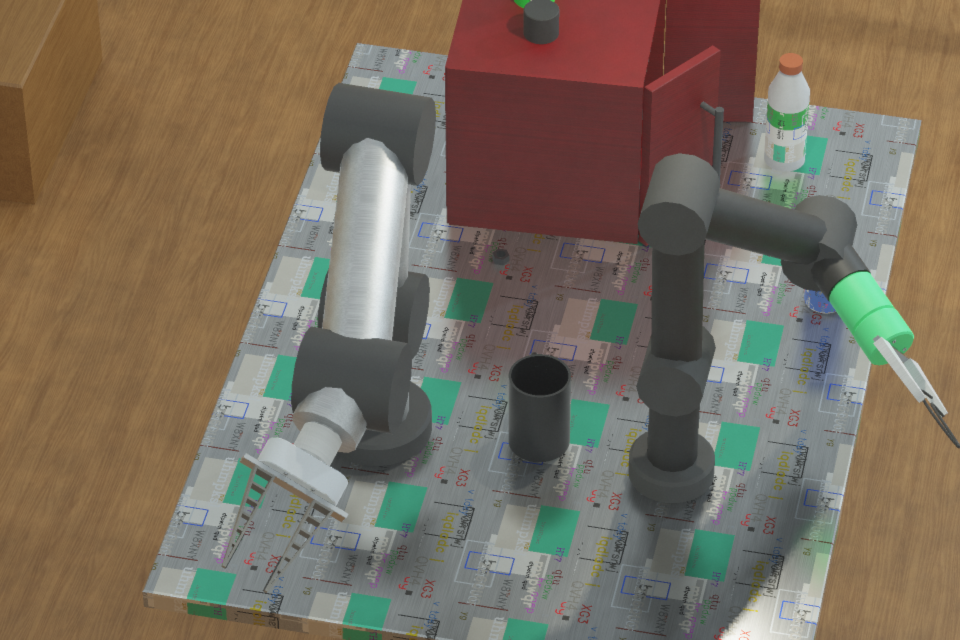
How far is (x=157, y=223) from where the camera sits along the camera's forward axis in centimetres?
579.0

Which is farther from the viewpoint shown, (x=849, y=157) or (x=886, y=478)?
(x=886, y=478)

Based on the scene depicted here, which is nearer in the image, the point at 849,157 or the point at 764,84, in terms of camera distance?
the point at 849,157

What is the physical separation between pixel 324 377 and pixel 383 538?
1.320ft

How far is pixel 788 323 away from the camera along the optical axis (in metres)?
4.69

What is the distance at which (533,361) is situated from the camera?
4.50m

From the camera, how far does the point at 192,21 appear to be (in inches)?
242.52

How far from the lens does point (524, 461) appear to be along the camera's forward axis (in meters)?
4.51

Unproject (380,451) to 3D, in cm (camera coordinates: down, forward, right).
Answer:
(15.8, 448.5, -12.0)

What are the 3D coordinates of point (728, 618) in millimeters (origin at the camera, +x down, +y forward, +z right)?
(346, 4323, 288)

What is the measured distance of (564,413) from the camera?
4.48 metres

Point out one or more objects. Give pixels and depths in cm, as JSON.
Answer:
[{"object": "bottle", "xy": [787, 116], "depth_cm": 484.2}, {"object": "cylinder", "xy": [541, 21], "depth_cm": 466.3}]

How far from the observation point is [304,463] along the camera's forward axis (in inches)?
159.20

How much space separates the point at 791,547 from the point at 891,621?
0.81m

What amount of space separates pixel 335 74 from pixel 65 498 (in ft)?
3.37

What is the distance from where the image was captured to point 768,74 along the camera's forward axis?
605.6 centimetres

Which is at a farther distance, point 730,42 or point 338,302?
point 730,42

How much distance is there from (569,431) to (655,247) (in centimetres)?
39.7
